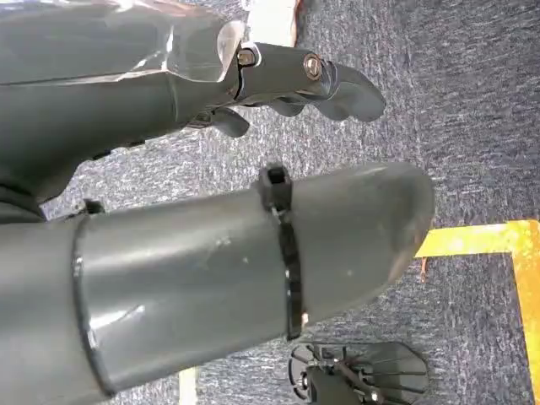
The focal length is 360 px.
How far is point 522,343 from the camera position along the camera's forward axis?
0.472m

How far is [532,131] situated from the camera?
0.505 meters

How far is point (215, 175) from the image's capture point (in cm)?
76.8

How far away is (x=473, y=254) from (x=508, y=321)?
0.103 m

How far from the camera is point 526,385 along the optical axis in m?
0.464

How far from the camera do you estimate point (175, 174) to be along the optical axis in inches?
32.35

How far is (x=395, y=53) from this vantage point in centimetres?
62.6

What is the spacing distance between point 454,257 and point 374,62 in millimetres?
369

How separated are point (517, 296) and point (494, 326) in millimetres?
53

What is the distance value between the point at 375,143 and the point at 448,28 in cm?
22.8

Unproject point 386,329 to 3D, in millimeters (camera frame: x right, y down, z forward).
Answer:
(185, 201, 559)

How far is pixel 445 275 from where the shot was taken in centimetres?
53.2

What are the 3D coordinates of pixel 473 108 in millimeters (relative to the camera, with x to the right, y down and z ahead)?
(322, -149, 550)

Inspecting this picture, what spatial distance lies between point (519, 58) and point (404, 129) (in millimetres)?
197

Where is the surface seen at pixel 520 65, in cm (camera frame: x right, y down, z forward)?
(38.4, -21.1, 52.8)

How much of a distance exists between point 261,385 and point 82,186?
26.57 inches

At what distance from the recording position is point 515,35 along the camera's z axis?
1.763 feet

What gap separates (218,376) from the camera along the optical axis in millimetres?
697

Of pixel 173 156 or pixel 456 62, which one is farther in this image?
pixel 173 156

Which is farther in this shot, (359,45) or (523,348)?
(359,45)

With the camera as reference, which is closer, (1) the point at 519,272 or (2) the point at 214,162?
(1) the point at 519,272
